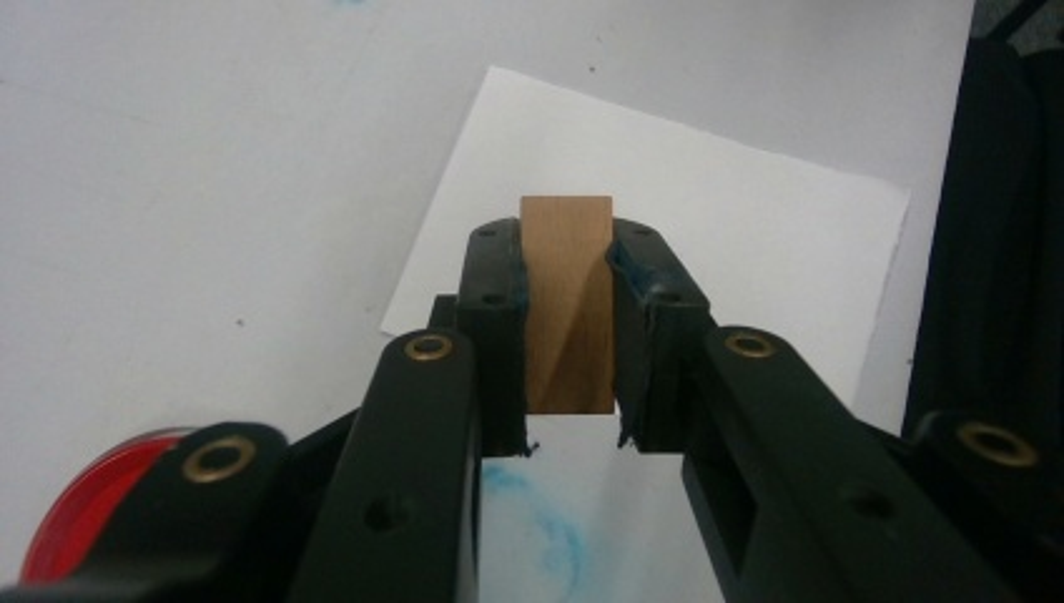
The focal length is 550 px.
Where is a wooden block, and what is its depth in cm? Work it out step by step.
Location: (568, 302)
Endpoints: (565, 196), (569, 412)
Span in pixels = √((569 - 565)² + (412 - 196)²) = 216 px
True span ≈ 3.9 cm
Distance from the camera = focal length × true span / span in pixels = 550 × 3.9 / 216 = 9.9 cm
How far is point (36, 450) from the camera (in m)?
0.174
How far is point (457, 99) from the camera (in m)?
0.199
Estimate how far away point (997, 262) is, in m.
0.228
